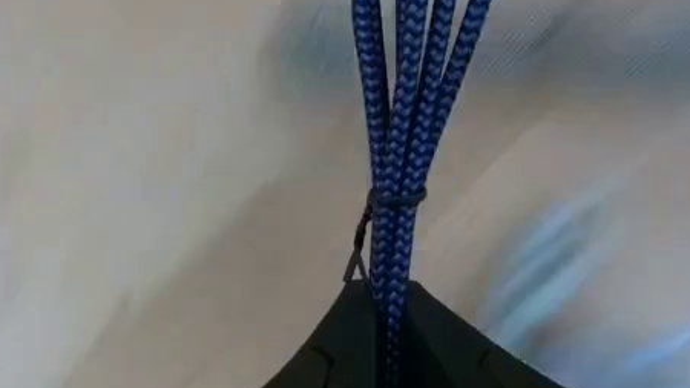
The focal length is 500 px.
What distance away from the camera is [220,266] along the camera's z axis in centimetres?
14.6

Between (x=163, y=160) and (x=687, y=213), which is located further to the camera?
(x=687, y=213)

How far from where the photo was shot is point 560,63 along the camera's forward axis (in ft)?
0.566

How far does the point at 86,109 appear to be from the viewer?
136 millimetres

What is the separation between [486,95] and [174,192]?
10.4 centimetres

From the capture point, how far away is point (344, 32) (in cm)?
15.4

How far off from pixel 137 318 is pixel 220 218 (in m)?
0.037

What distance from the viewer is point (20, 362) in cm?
13.3

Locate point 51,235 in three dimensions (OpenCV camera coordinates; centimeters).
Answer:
(-8.2, 1.1, 13.5)

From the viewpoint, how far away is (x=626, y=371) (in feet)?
0.594

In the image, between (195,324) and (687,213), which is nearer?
(195,324)

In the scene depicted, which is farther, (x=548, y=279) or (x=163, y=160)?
(x=548, y=279)

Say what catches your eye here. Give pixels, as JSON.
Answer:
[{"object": "blue cable", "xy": [390, 256]}, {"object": "thin wire tie", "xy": [379, 201]}, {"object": "dark-blue braided USB cable", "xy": [410, 71]}]

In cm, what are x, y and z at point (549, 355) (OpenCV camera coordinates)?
(7.2, 5.6, 17.3)

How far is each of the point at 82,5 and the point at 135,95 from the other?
2.8cm

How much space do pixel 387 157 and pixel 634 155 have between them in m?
0.129

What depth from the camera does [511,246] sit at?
168 millimetres

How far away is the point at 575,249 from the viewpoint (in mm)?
174
